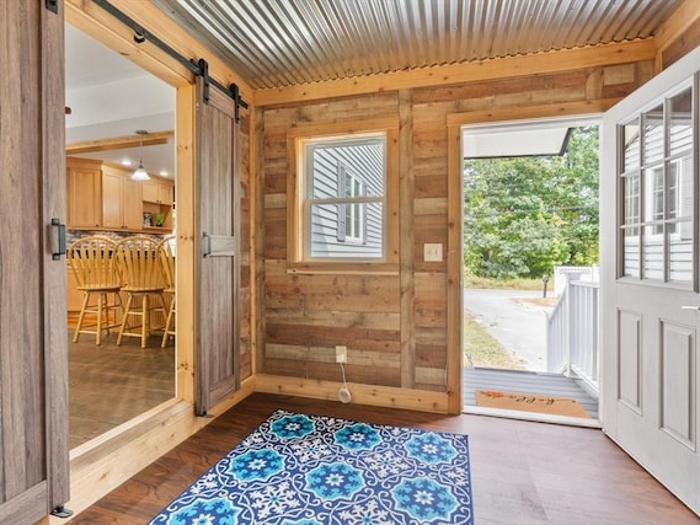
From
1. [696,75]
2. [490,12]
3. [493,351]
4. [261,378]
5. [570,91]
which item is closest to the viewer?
[696,75]

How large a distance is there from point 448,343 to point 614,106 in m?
1.88

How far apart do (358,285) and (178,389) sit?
4.76ft

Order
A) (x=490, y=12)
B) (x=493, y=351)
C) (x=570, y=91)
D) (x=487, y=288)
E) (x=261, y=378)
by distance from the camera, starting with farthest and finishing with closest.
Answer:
(x=487, y=288) → (x=493, y=351) → (x=261, y=378) → (x=570, y=91) → (x=490, y=12)

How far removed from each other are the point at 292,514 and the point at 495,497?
3.18 ft

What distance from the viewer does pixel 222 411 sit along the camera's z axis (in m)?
2.62

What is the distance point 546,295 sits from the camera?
8081 mm

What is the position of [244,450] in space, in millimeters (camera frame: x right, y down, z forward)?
(-627, 1112, 2107)

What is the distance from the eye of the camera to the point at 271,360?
3071mm

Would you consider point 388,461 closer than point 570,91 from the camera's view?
Yes

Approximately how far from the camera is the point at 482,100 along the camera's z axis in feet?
8.45

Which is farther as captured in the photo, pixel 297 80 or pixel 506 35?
pixel 297 80

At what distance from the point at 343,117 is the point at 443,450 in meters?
2.46

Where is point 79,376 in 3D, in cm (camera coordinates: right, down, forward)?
(-222, 94, 290)

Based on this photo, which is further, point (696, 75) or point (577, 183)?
point (577, 183)

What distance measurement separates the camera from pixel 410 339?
275cm

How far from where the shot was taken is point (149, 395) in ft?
8.47

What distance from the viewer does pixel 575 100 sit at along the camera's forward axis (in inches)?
95.6

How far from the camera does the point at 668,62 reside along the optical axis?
220cm

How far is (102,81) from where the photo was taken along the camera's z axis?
10.8 ft

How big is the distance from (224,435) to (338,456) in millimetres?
786

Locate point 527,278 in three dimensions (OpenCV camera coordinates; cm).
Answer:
(435, 39, 888)

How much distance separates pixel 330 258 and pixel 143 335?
2.32 m
